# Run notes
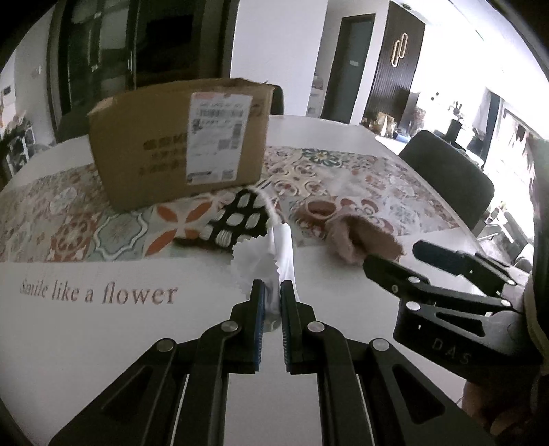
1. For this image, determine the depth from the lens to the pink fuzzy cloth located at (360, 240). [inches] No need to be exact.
9 inches
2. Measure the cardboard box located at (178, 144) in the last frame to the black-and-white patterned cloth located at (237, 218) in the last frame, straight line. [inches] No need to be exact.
5 inches
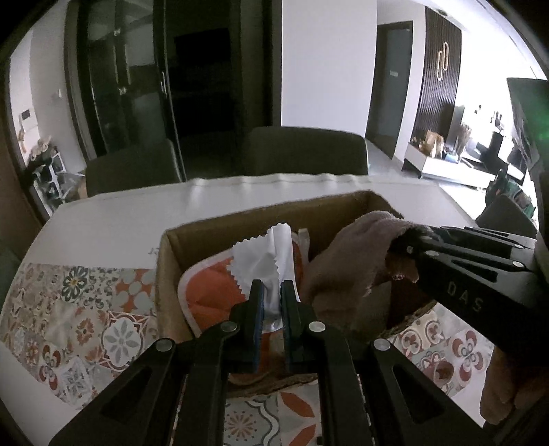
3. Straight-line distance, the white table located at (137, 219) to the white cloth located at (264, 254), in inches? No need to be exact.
17 inches
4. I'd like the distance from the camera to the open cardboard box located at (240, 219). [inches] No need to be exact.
8 inches
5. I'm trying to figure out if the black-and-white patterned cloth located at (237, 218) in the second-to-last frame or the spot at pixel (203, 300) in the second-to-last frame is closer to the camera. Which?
The spot at pixel (203, 300) in the second-to-last frame
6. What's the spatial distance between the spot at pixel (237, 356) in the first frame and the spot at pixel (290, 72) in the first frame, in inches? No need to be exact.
64 inches
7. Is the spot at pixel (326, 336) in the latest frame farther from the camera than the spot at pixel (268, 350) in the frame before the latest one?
No
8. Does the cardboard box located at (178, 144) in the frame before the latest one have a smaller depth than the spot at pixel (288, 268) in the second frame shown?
No
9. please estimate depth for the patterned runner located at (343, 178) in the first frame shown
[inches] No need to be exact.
15 inches
